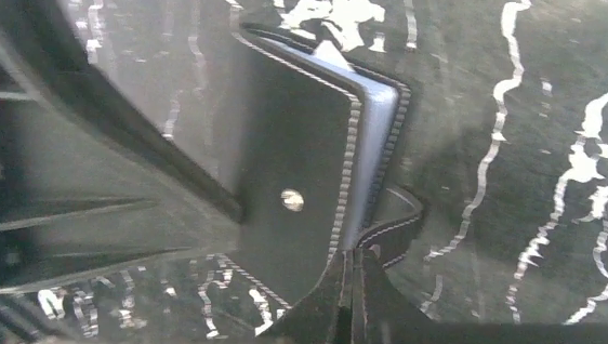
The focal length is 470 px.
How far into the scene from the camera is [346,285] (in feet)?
0.350

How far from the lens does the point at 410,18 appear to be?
16.3 cm

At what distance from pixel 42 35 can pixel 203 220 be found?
0.251 feet

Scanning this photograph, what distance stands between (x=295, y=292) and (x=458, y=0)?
128 mm

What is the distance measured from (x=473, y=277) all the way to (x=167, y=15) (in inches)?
7.04

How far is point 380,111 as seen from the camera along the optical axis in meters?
0.151

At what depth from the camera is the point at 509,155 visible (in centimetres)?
15.6

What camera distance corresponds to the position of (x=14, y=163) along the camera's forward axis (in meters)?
0.147

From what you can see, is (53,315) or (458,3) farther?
(53,315)

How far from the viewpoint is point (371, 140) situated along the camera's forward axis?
5.91 inches

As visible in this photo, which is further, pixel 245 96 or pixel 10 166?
pixel 245 96

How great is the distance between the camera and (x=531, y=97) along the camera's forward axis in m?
0.147

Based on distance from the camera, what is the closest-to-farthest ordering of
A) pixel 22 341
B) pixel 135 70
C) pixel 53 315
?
1. pixel 135 70
2. pixel 53 315
3. pixel 22 341

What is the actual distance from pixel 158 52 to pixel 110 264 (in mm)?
113

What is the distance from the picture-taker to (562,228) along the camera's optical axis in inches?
5.96

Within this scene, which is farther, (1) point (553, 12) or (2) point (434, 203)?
(2) point (434, 203)

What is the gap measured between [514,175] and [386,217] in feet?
0.178

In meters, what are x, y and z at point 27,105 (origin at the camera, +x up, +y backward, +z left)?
(0.018, -0.141, 0.076)

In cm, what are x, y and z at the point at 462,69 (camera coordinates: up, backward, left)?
(3.5, -15.7, -5.4)

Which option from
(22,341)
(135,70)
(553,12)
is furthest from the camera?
(22,341)

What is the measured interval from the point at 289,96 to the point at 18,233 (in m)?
0.096

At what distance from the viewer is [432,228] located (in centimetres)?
18.0

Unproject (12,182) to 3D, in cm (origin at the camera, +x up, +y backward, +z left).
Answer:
(-0.3, -14.9, 8.5)
